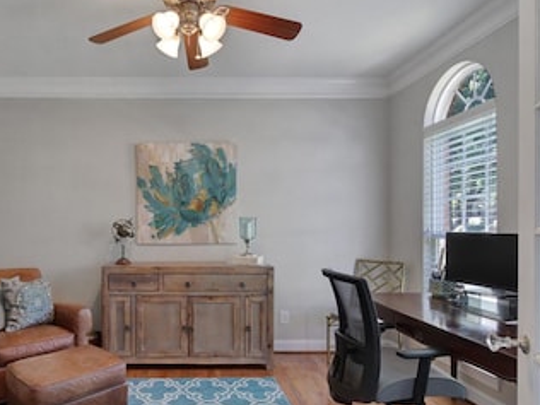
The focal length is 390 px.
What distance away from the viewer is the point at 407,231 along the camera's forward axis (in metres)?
3.80

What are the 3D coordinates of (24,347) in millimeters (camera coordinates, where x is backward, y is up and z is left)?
(-2270, -974, 1649)

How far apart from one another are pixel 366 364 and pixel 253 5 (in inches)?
84.1

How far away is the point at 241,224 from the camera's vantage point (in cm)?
366

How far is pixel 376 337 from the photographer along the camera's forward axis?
1936mm

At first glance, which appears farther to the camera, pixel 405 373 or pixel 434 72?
pixel 434 72

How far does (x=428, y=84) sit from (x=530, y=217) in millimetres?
2621

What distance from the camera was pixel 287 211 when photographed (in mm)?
3891

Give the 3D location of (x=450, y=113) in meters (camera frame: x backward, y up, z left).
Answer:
(-3.59, 0.68, -1.35)

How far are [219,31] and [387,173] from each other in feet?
8.41

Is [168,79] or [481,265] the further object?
[168,79]

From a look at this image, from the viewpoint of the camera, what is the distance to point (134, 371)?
301 cm

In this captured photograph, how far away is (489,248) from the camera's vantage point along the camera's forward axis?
8.38 ft

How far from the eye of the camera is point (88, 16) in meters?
2.45

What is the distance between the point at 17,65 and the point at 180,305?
8.12 ft

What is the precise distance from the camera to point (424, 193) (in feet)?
12.0

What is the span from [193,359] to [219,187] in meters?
1.58

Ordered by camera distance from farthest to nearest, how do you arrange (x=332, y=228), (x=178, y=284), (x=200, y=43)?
(x=332, y=228) > (x=178, y=284) > (x=200, y=43)

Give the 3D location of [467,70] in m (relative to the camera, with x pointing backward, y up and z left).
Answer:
(-3.41, 0.95, -1.39)

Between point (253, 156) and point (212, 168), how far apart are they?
41 cm

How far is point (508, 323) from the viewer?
204 cm

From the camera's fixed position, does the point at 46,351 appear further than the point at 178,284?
No

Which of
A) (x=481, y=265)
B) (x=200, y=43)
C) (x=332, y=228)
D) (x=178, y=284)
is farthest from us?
(x=332, y=228)
